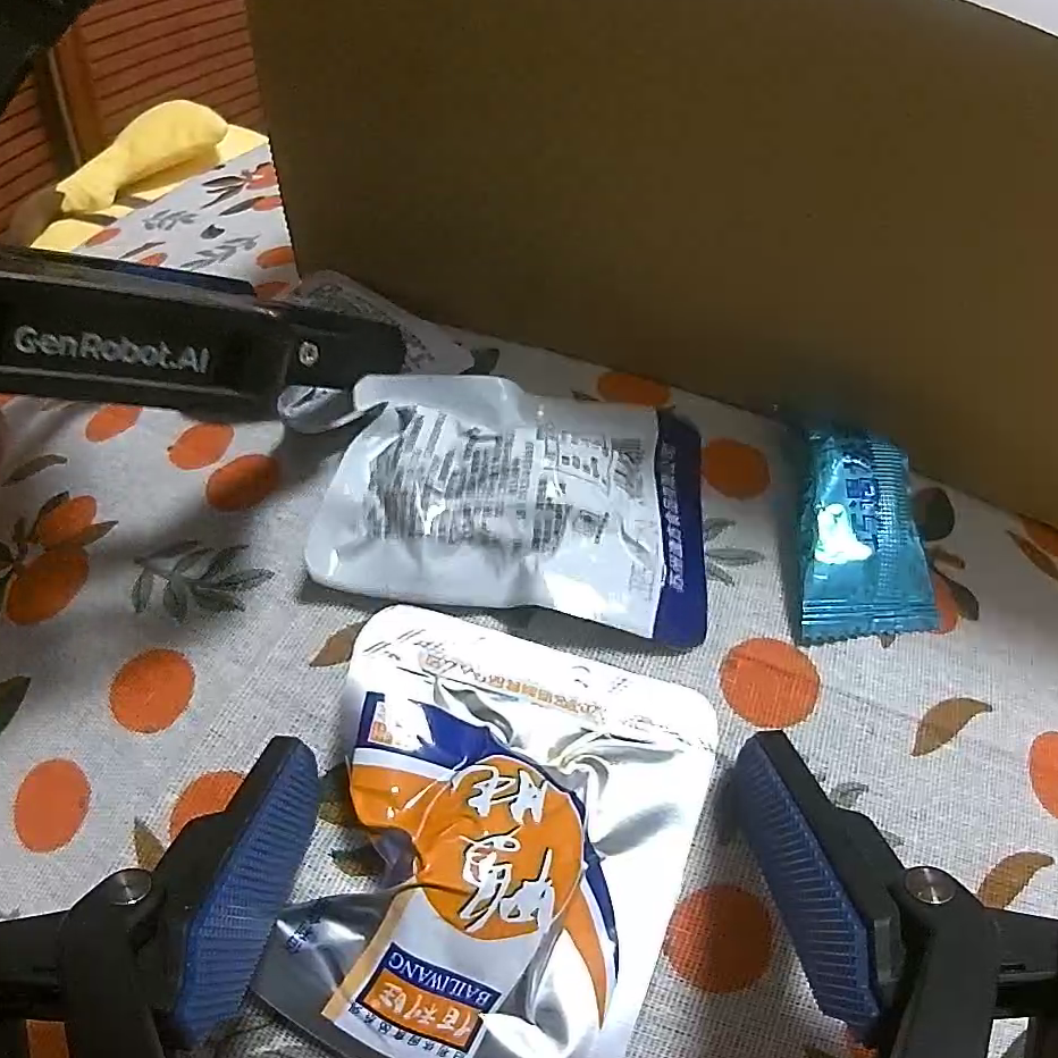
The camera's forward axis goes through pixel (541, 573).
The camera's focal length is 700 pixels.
**What is the position of the teal snack in centimeters, measured from the camera along the axes x right, y forward, z up?**
(7.5, 14.2, 0.8)

**Give the blue-edged pouch's coordinates in the camera frame, in centimeters, with axes x right, y forward, z up.**
(0.0, 14.3, 1.2)

